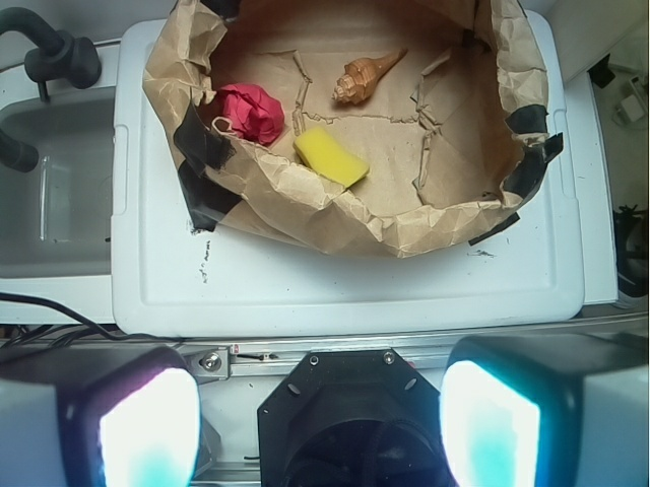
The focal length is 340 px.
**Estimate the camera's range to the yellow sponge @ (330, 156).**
roughly 0.251 m

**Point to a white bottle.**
I can't see the white bottle here.

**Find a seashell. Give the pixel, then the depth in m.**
(366, 72), 0.261 m

